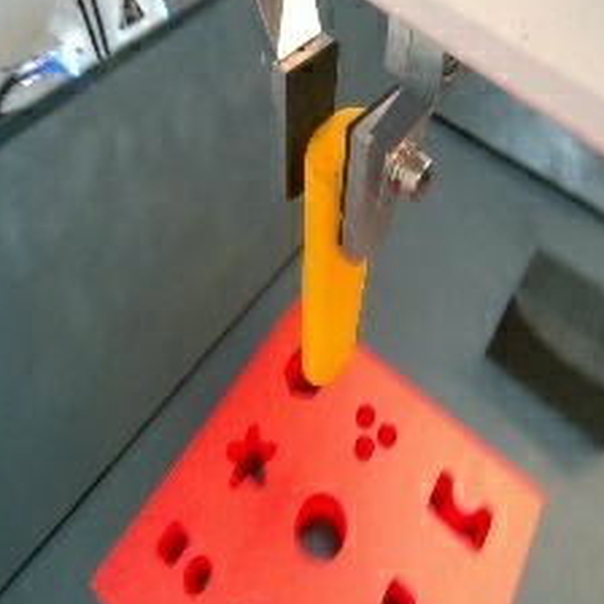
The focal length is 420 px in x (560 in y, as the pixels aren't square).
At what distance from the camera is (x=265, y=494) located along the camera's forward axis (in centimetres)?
31.3

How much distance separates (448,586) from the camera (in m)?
0.283

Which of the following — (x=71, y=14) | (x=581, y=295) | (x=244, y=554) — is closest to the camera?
(x=244, y=554)

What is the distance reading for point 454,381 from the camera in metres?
0.408

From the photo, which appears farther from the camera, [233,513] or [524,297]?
[524,297]

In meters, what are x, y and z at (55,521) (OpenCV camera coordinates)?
(-0.202, 0.135, 0.347)

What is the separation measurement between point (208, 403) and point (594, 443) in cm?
35.3

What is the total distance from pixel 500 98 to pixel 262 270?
1.187 feet

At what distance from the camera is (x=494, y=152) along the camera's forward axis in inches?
21.90

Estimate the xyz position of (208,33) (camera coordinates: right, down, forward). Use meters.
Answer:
(-0.093, -0.201, 0.416)

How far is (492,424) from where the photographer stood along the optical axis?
38.7cm

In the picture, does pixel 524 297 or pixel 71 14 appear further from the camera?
pixel 71 14

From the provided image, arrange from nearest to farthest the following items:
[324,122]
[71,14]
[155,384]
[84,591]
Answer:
[324,122] → [84,591] → [155,384] → [71,14]

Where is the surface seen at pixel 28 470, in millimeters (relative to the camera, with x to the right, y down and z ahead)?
(-216, 100, 334)

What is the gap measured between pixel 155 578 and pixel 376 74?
48.4cm

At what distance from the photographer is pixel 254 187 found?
0.446 metres

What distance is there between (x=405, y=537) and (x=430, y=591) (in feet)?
0.094

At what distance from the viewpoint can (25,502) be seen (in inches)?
13.14

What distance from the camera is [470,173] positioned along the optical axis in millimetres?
541

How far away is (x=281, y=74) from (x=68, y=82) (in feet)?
1.045

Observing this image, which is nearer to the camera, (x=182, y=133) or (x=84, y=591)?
(x=84, y=591)

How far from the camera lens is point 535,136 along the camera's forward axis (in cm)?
52.8

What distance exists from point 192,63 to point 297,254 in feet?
0.606
